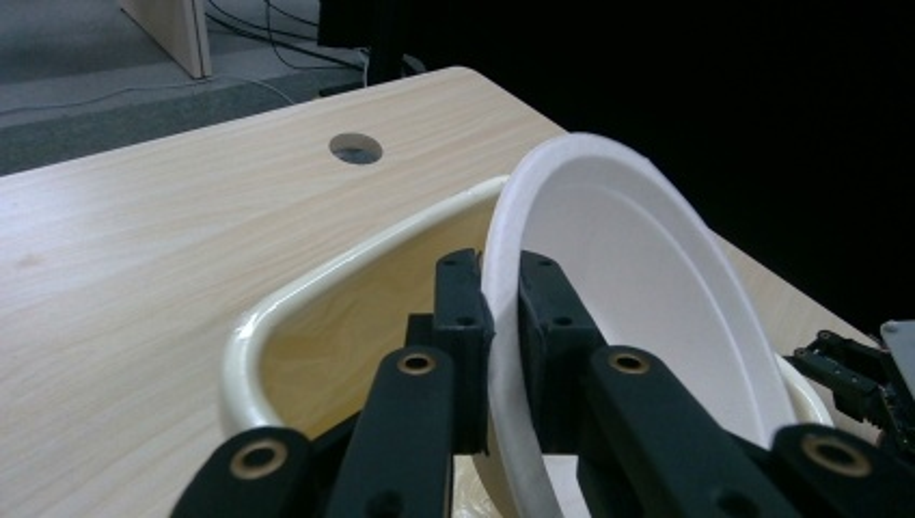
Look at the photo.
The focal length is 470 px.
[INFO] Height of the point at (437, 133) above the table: 0 millimeters.
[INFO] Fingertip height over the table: 180 millimeters.
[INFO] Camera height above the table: 263 millimeters.
